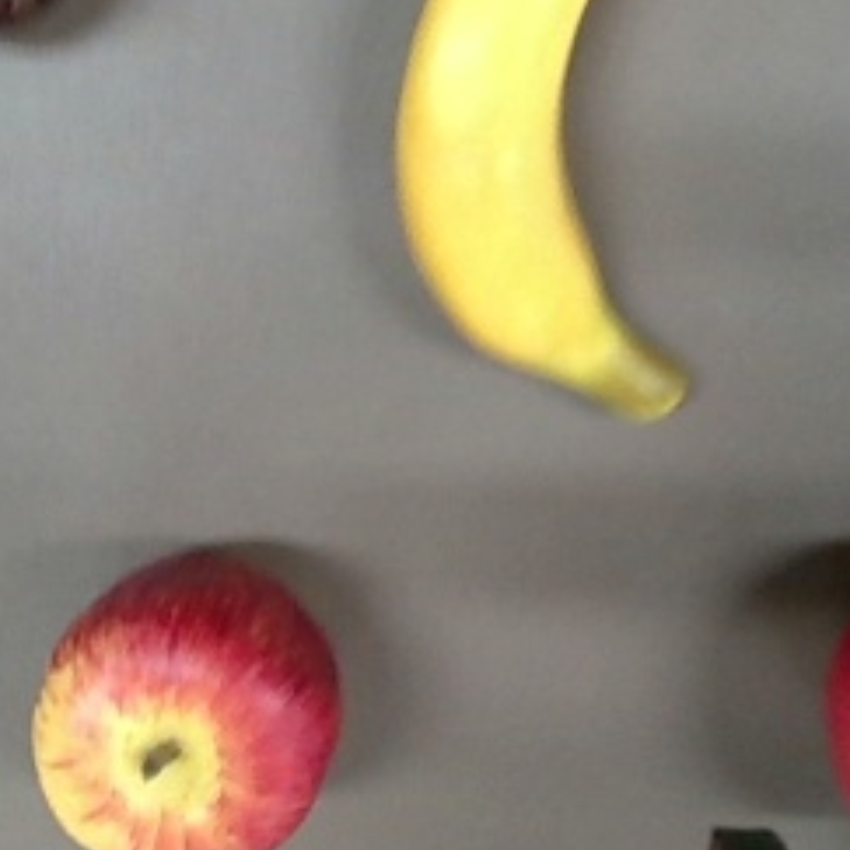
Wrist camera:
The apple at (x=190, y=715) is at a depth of 30.0 centimeters.
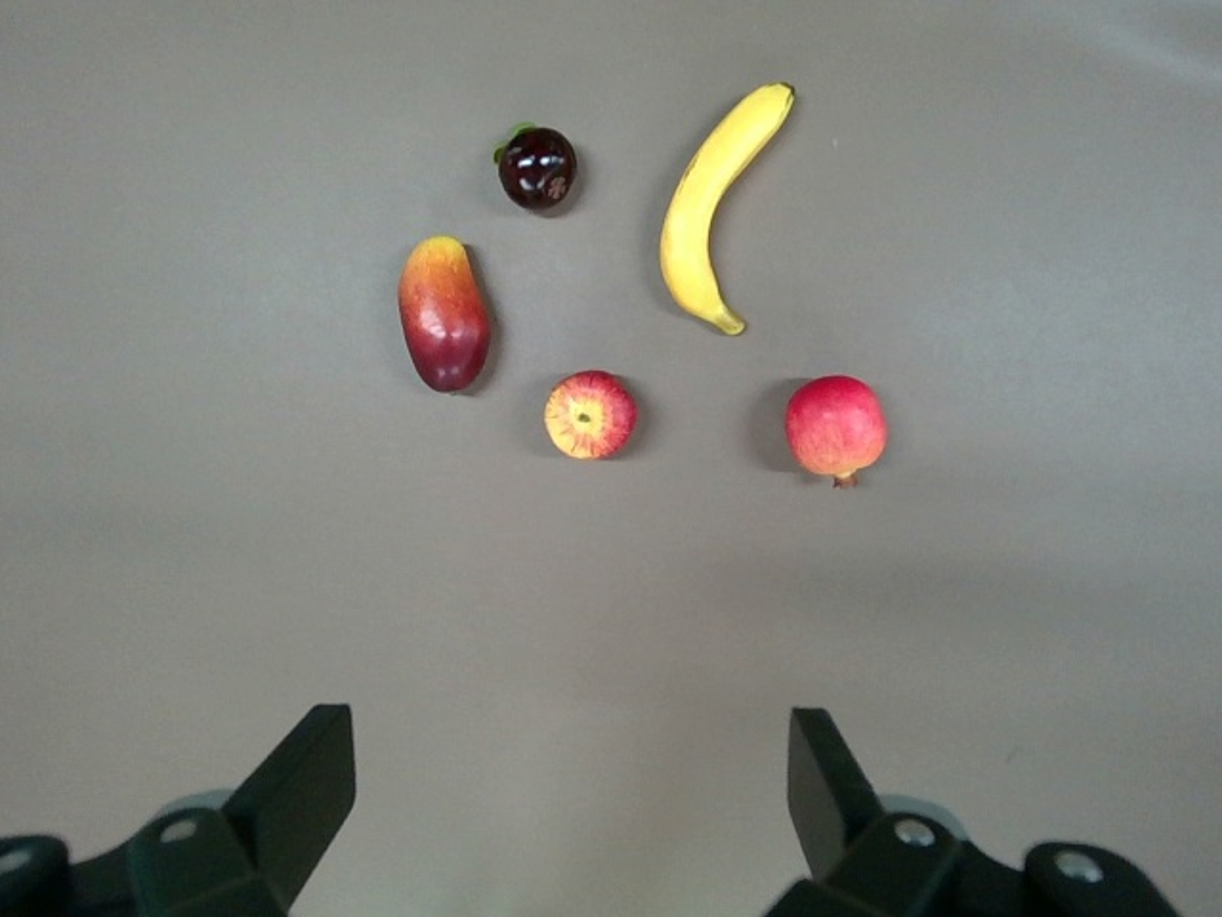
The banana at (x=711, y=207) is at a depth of 56.9 centimeters.
